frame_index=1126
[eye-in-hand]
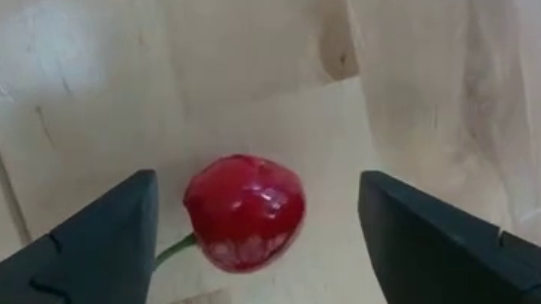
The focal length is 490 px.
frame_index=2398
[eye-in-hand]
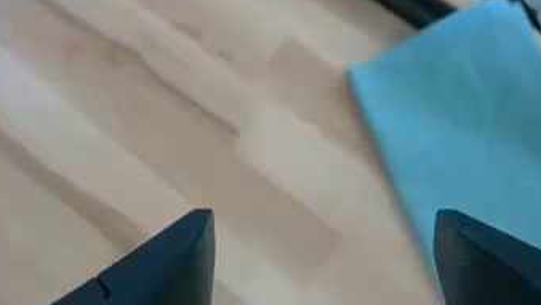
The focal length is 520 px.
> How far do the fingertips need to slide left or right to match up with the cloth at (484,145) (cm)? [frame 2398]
right 11.4 cm
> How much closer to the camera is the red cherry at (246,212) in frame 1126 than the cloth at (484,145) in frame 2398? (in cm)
22.9 cm
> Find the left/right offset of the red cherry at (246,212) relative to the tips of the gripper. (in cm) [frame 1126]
left 0.6 cm
